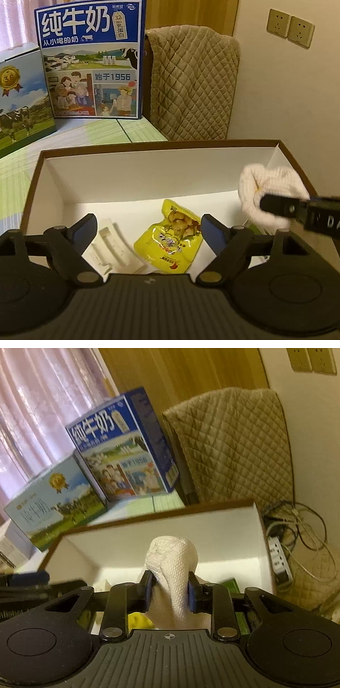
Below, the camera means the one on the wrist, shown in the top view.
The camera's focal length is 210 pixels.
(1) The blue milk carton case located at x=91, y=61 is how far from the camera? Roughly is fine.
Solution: It's roughly 37 cm from the lens.
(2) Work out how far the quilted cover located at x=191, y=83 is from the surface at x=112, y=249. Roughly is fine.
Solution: approx 56 cm
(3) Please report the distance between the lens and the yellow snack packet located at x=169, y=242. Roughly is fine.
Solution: It's about 26 cm away.
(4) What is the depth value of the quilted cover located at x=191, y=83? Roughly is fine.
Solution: It's roughly 63 cm from the lens.
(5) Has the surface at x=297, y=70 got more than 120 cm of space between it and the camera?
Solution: no
